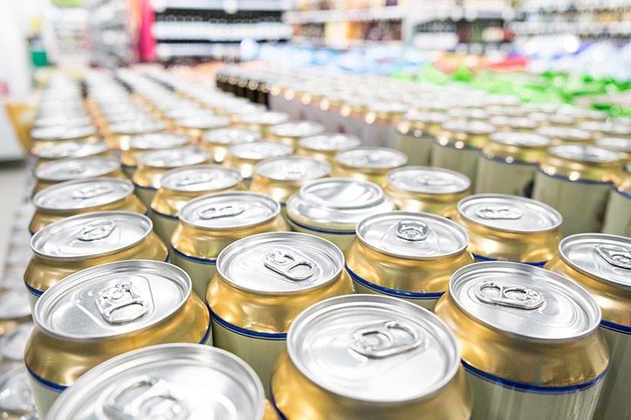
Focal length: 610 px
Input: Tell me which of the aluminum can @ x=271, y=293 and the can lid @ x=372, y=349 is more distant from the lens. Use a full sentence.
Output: Between the can lid @ x=372, y=349 and the aluminum can @ x=271, y=293, the one that lies farther from the camera is the aluminum can.
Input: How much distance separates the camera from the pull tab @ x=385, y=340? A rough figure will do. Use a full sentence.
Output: The distance between the lens and the pull tab @ x=385, y=340 is 20 centimeters.
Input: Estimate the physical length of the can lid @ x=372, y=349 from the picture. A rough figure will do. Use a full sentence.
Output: At full length, the can lid @ x=372, y=349 measures close to 6 centimeters.
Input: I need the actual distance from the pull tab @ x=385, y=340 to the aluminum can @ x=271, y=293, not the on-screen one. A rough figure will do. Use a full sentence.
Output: The distance from the pull tab @ x=385, y=340 to the aluminum can @ x=271, y=293 is 5 centimeters.
